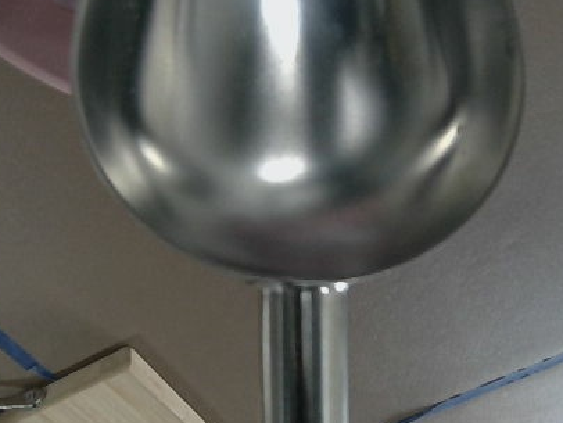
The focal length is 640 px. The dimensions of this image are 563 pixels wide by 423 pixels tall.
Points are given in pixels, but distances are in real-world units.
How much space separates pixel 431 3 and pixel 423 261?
11.49 inches

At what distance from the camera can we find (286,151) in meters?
0.095

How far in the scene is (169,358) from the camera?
1.271 ft

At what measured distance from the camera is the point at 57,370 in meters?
0.376

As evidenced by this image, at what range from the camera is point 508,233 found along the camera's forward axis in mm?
377

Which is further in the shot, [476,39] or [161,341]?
[161,341]

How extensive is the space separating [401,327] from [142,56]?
0.338 m

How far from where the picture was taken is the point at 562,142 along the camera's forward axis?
34.5cm

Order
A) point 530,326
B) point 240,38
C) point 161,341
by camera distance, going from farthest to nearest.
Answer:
1. point 530,326
2. point 161,341
3. point 240,38

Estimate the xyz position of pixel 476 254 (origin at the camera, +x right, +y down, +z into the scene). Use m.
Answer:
(0.114, 0.025, 0.382)

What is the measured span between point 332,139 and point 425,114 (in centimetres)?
1.6

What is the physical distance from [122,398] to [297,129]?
0.323 meters

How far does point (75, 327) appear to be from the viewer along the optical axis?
0.359m

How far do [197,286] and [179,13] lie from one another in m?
0.273

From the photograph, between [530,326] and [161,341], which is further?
[530,326]

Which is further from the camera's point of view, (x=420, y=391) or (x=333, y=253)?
(x=420, y=391)

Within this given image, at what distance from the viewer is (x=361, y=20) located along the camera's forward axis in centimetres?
9.4

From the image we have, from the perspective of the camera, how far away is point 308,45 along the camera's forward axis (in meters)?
0.093

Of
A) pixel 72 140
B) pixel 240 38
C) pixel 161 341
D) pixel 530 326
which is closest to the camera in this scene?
pixel 240 38

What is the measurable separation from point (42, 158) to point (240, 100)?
0.746ft

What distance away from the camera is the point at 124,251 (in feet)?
1.099

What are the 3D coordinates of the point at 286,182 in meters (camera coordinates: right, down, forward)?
(0.001, -0.004, 0.096)

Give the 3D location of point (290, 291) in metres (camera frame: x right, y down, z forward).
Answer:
(0.001, 0.013, 0.105)
